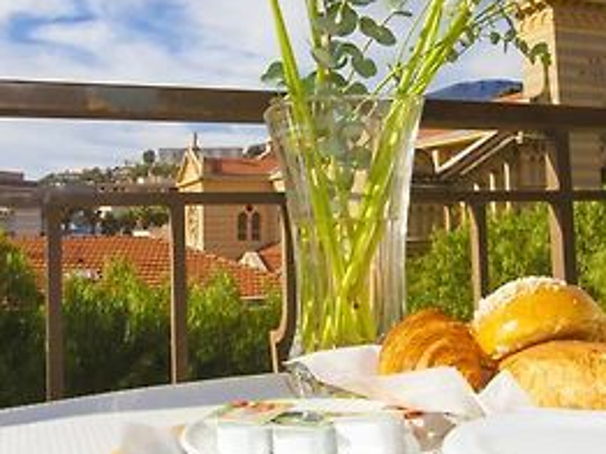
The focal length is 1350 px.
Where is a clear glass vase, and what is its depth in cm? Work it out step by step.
Location: (345, 211)
Opposite edges: (345, 98), (348, 343)
Span in the image = sqrt((348 - 345)^2 + (343 - 98)^2) = 245 px
Real span: about 17.6 cm
Distance from the camera = focal length * real span / span in the image = 1350 * 17.6 / 245 = 97.0 cm
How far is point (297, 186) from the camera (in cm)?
97.4
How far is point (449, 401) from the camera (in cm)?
73.8
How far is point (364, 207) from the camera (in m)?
0.972
